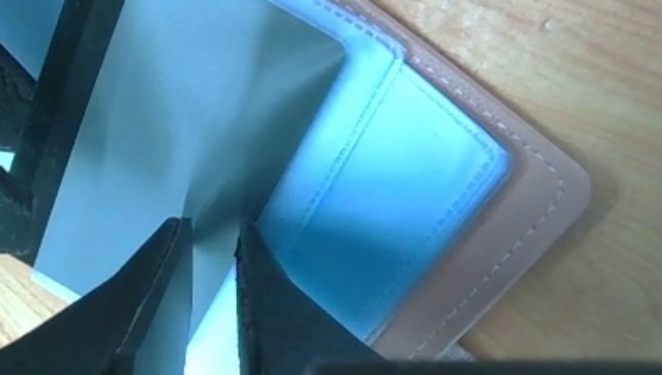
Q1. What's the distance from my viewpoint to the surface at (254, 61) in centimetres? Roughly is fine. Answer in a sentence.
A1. From the lens, the surface at (254, 61) is about 13 cm away.

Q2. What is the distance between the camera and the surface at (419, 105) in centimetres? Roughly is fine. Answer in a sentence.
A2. The camera is separated from the surface at (419, 105) by 13 cm.

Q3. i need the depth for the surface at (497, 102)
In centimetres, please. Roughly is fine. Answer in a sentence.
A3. Looking through the camera, the surface at (497, 102) is about 12 cm away.

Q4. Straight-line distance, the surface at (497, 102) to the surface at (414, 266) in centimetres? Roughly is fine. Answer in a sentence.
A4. The surface at (497, 102) and the surface at (414, 266) are 3 cm apart.

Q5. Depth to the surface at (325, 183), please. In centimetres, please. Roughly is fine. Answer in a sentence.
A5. The depth of the surface at (325, 183) is 14 cm.

